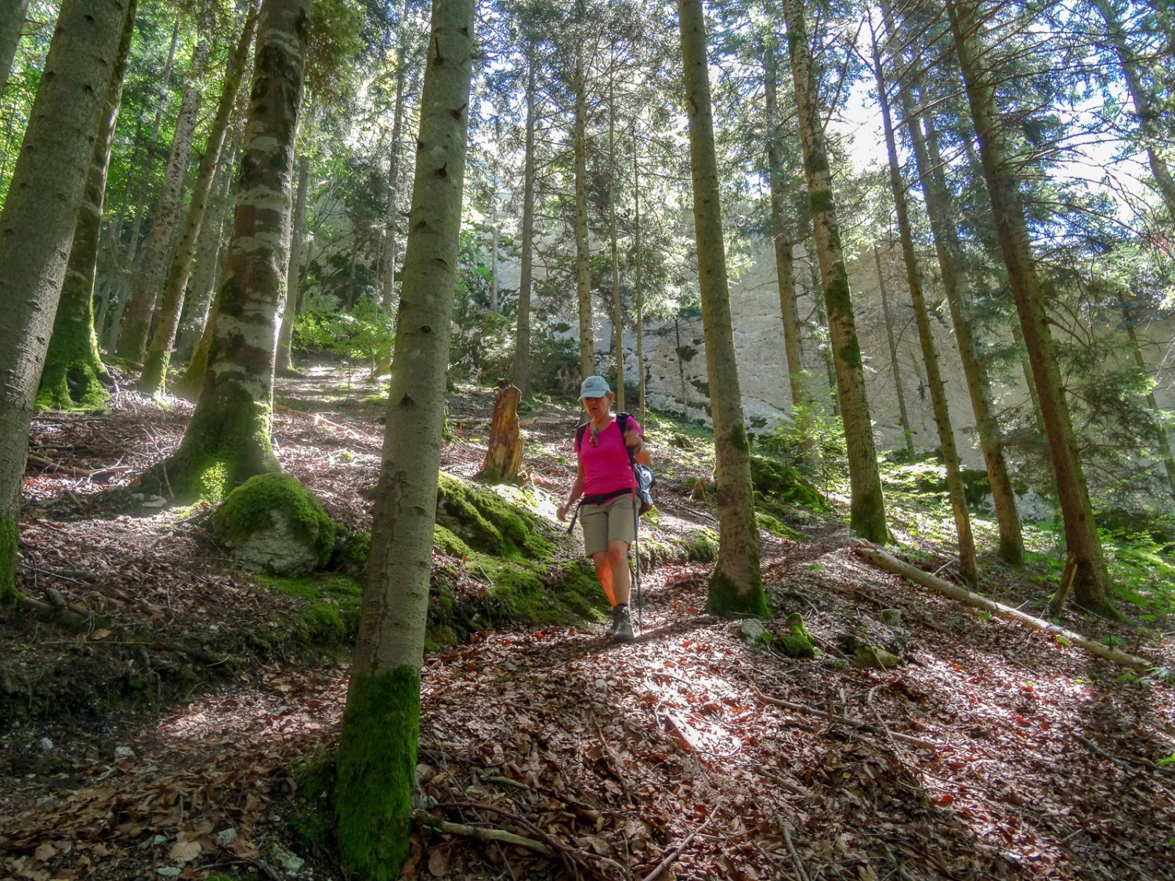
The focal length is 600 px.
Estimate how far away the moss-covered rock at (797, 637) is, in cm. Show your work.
Opposite edges: (797, 612), (797, 657)
Real size ≈ 36.3 cm
Apparent size = 657 − 612 = 45 px
Depth = focal length × real size / apparent size = 600 × 36.3 / 45 = 484.0 cm
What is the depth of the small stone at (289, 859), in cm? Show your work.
Opposite edges: (270, 847), (301, 869)
Real size ≈ 12.2 cm
Apparent size = √((301 − 270)² + (869 − 847)²) = 38 px
Depth = focal length × real size / apparent size = 600 × 12.2 / 38 = 192.6 cm
